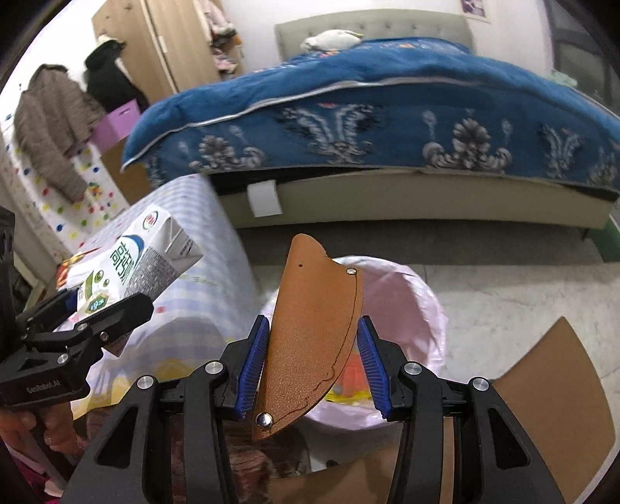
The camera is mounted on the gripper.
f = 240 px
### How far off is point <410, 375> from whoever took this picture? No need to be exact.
about 7 centimetres

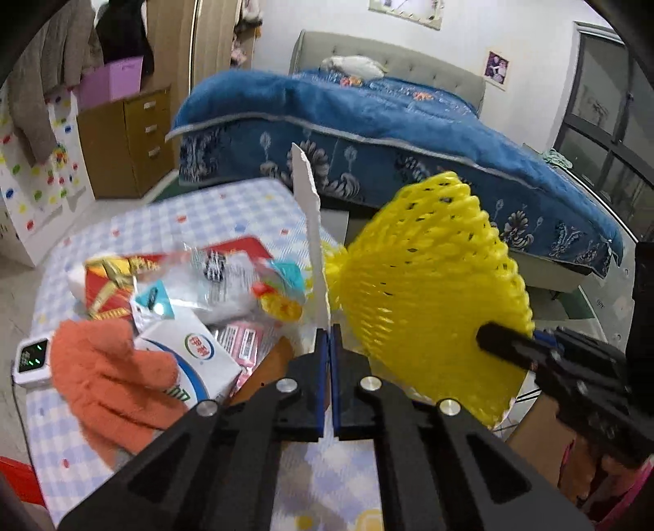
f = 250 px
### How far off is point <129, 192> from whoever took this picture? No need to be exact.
about 103 centimetres

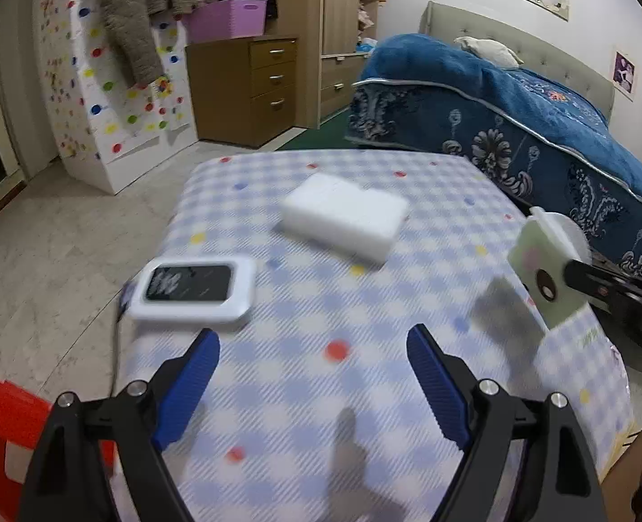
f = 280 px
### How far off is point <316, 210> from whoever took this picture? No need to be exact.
about 23 centimetres

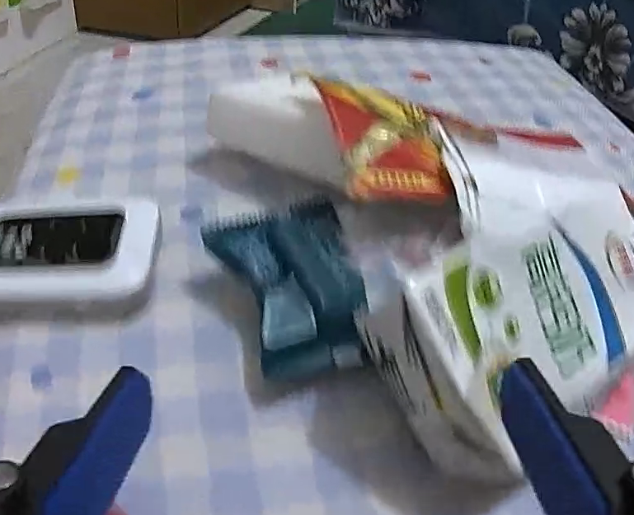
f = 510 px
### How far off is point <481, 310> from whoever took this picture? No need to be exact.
about 14 centimetres

